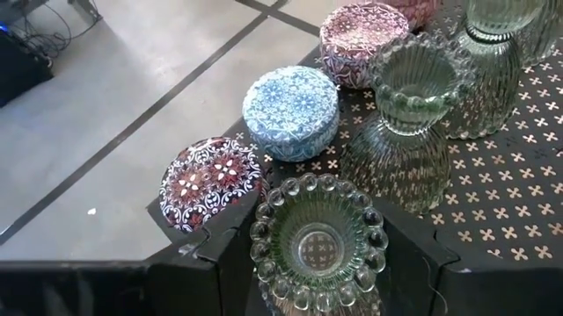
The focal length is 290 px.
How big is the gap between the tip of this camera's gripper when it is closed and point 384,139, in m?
0.059

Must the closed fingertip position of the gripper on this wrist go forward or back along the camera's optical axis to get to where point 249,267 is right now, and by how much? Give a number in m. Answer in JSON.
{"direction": "back", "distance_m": 0.026}

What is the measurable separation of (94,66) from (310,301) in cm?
238.7

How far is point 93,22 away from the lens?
223.0cm

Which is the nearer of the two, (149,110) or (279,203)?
(279,203)

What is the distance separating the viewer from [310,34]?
1.635 meters

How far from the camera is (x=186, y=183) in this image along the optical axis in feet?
0.524

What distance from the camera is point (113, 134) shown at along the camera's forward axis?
62.73 inches

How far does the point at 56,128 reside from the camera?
1731 millimetres

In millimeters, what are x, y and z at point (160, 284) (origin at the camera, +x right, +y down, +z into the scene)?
(-16, 16, 37)

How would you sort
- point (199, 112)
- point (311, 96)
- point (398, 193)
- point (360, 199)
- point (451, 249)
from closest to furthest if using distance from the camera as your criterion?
point (451, 249)
point (360, 199)
point (398, 193)
point (311, 96)
point (199, 112)

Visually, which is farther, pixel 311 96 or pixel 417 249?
pixel 311 96

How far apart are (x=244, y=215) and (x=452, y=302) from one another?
0.054m

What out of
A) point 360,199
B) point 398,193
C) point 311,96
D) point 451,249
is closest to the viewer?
point 451,249

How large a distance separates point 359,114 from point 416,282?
6.13 inches

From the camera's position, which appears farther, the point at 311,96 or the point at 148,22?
the point at 148,22

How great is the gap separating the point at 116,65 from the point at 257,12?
3.303ft

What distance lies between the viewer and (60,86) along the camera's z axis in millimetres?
1927

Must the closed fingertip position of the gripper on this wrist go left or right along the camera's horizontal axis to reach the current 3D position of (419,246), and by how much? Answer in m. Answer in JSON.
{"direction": "right", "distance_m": 0.021}

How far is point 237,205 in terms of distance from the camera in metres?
0.093

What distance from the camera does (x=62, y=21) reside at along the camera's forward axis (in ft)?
7.308

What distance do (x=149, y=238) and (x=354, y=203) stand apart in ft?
4.291

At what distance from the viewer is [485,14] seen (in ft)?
0.458

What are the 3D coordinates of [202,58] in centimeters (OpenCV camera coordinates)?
(-49.5, -63.1, 174.0)

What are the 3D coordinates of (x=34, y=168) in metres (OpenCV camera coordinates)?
(-1.422, 0.045, 1.610)

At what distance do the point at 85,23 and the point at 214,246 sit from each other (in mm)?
2869

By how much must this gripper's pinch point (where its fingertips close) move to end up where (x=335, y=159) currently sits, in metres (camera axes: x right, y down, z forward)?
(0.024, -0.020, 0.080)
